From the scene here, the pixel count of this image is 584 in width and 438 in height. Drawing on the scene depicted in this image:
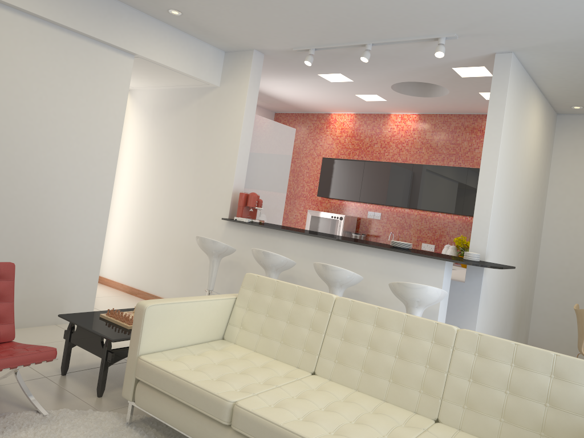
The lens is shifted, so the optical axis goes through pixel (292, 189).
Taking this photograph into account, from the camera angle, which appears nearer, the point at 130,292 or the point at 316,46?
the point at 316,46

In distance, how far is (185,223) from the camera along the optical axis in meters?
6.20

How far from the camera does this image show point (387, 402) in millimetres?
2792

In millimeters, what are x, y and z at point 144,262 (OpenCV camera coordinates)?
(-1917, 948, 6566)

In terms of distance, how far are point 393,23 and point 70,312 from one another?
13.5 feet

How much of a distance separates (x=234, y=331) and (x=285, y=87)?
4.71 m

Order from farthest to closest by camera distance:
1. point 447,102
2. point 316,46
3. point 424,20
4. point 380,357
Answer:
point 447,102 > point 316,46 > point 424,20 > point 380,357

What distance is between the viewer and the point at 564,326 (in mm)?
6393

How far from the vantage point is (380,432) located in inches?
96.1

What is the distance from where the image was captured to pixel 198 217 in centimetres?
607

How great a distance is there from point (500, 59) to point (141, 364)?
409 cm

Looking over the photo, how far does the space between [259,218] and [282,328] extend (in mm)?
3211

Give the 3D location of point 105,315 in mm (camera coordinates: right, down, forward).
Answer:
(-1398, 945, 3789)

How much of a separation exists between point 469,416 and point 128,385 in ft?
6.35

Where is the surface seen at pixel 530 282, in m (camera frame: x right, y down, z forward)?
(3.02, 1.17, 6.38)

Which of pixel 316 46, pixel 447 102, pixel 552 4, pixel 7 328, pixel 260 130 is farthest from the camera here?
pixel 447 102

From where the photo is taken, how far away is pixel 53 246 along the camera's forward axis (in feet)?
15.6

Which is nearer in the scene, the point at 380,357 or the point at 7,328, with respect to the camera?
the point at 380,357

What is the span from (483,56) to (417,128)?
293 cm

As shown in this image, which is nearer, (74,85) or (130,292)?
(74,85)

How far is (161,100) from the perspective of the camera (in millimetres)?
6748

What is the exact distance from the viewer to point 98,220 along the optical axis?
509 cm

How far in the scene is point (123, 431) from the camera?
9.62 ft
